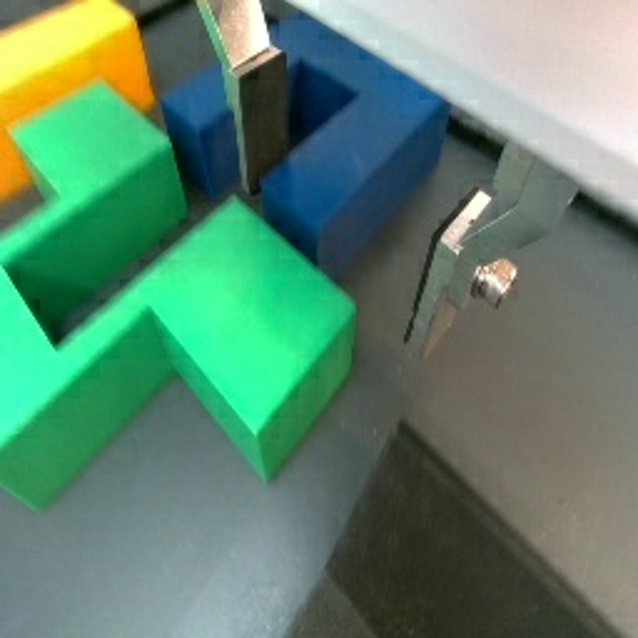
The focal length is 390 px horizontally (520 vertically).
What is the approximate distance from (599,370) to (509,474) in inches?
2.13

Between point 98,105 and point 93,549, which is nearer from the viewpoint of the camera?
point 93,549

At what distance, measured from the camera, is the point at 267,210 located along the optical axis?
6.26 inches

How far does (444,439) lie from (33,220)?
0.16 m

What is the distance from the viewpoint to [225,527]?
0.12m

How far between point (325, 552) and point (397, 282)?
8.9 centimetres

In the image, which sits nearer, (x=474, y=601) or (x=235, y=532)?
(x=474, y=601)

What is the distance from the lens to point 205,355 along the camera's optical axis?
0.12m

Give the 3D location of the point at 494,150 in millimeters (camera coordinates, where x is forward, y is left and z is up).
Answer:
(209, -99, 69)

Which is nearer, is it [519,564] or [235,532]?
[519,564]

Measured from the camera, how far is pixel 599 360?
152mm

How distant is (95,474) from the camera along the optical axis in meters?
0.13

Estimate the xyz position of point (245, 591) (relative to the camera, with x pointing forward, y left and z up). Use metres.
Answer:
(0.115, 0.020, -0.060)

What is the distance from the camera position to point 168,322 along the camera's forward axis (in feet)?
0.40

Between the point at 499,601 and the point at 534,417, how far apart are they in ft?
0.23

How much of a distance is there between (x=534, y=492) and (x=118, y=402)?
142mm

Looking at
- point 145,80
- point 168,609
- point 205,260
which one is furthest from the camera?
point 145,80

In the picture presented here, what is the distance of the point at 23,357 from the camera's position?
11.6 cm

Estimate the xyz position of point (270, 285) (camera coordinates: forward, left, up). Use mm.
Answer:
(129, 14, 9)

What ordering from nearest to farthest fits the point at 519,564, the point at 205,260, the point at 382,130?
the point at 519,564 < the point at 205,260 < the point at 382,130

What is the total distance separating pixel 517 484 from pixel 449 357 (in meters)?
0.04

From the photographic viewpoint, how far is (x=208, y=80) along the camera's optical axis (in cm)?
18.7

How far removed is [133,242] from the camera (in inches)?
6.79
